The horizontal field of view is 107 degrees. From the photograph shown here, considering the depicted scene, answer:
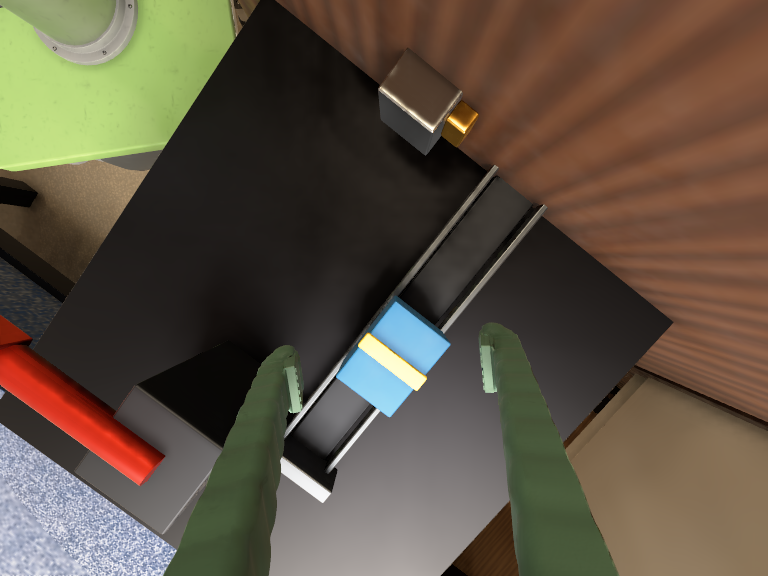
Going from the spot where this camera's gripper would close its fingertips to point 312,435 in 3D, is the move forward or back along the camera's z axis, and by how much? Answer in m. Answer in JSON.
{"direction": "forward", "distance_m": 0.102}

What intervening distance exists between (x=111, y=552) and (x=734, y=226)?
98.1 cm

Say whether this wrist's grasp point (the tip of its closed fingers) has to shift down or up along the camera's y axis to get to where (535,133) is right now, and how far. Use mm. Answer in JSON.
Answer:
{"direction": "up", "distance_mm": 169}

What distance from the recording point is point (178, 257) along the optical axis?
0.322m

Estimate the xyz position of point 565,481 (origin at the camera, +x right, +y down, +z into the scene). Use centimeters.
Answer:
(4.8, 5.1, 7.5)

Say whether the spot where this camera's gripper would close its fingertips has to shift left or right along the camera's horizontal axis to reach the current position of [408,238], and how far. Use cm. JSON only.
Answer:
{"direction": "right", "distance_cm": 2.2}

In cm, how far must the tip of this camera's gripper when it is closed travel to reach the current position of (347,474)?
20.8

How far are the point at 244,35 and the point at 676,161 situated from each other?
38.9 centimetres

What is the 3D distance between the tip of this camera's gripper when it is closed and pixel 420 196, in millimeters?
178

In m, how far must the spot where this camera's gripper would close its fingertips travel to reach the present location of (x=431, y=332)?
0.049

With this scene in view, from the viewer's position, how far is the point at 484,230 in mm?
300

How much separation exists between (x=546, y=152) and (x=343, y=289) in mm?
224

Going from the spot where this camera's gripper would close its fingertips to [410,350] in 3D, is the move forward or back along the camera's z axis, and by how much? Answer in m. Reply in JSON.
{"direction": "forward", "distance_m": 0.028}

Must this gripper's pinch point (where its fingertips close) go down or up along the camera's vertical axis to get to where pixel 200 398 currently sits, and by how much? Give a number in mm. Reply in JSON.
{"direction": "down", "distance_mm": 36}

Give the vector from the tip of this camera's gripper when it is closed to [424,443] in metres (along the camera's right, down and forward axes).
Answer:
(0.043, 0.126, 0.107)

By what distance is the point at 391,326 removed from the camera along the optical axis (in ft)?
0.831

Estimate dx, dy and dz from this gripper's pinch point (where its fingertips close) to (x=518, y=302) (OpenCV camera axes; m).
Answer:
(0.144, -0.040, 0.087)

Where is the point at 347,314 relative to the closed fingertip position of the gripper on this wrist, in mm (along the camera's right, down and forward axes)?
(-46, -26, 95)

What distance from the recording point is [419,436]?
333 millimetres

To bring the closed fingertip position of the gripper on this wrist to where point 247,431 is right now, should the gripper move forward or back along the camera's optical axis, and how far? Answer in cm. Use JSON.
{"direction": "back", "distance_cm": 10.8}
